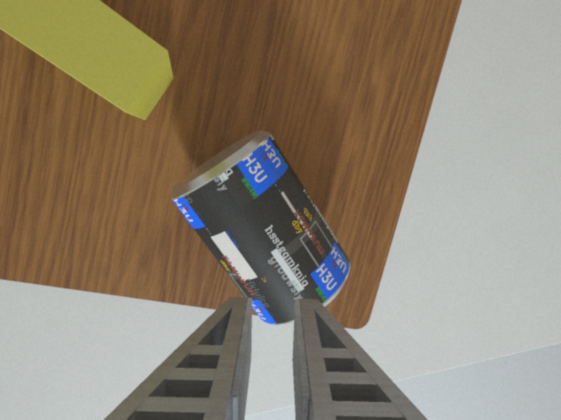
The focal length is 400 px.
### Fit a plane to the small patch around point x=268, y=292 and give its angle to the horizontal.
34 deg.

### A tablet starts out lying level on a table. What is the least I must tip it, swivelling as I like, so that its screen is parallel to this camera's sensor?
17 deg.

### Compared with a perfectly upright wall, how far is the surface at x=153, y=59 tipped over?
90 deg.

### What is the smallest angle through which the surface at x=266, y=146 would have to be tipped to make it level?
49 deg.

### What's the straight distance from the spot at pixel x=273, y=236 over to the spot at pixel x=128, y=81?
0.11 m.

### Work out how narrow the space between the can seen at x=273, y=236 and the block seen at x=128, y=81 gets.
0.05 m.

